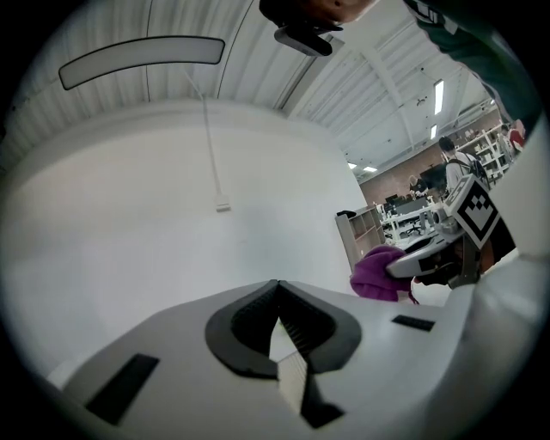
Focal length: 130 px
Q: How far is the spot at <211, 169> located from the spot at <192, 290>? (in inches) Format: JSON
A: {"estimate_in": 28.3}
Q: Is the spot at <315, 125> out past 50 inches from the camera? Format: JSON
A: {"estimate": true}
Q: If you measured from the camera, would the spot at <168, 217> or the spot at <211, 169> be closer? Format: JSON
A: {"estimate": "spot at <168, 217>"}
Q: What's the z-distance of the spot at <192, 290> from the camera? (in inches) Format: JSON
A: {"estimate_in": 21.1}
